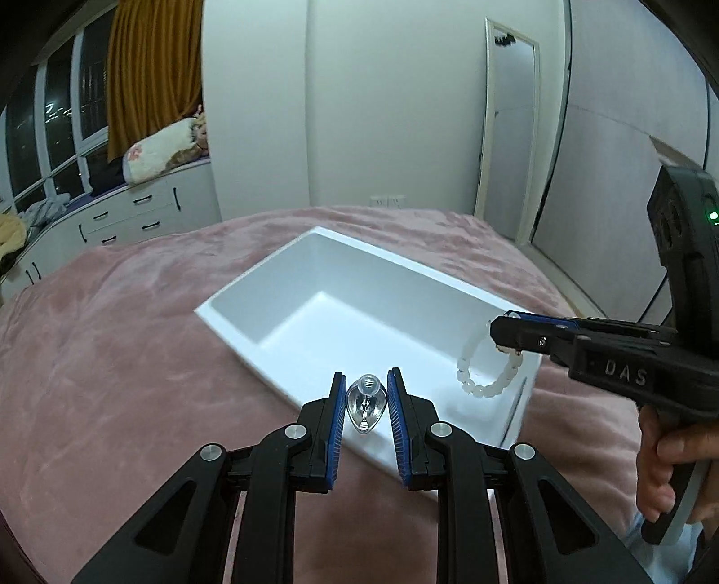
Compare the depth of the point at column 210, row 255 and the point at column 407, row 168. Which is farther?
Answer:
the point at column 407, row 168
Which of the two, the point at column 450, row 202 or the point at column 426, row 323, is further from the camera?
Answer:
the point at column 450, row 202
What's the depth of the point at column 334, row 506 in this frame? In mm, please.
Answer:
191 millimetres
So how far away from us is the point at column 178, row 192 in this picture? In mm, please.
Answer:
1104 millimetres
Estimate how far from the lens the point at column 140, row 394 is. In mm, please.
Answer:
246 millimetres
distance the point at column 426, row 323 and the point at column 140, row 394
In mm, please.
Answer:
360 millimetres
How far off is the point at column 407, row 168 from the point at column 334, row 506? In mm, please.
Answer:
1263 millimetres
